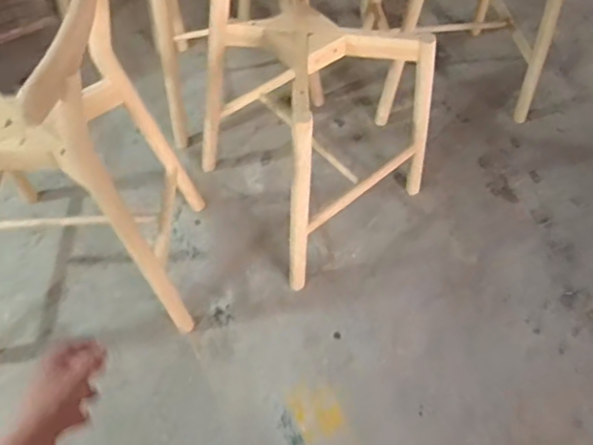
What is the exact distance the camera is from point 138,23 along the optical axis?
2.158m

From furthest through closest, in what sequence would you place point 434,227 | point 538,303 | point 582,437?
point 434,227 → point 538,303 → point 582,437

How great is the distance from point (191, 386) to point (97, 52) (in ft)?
2.540

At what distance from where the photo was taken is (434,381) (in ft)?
4.597

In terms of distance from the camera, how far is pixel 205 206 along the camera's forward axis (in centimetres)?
164.9

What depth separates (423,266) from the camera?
5.166ft

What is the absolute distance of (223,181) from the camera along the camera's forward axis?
5.545 ft

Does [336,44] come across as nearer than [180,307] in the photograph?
Yes

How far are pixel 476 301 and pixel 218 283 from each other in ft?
2.238

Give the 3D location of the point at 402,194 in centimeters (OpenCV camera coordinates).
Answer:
(32.3, -9.0, 169.9)

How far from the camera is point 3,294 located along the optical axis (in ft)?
4.858

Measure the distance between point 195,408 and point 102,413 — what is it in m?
0.195

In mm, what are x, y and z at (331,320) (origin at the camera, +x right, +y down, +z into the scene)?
(95, 241, 1487)

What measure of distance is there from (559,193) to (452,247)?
45.0cm

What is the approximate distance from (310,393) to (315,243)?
39.8 centimetres

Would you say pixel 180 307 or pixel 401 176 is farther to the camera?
pixel 401 176

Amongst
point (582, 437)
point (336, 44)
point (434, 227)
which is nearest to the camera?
point (336, 44)

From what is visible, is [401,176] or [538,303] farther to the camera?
[401,176]

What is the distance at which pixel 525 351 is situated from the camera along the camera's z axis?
1.420m

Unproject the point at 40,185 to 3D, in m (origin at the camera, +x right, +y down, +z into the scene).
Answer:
(-0.714, -0.112, 1.649)

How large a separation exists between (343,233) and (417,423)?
1.707ft

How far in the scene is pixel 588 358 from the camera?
1.418m

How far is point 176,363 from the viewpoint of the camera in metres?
1.411
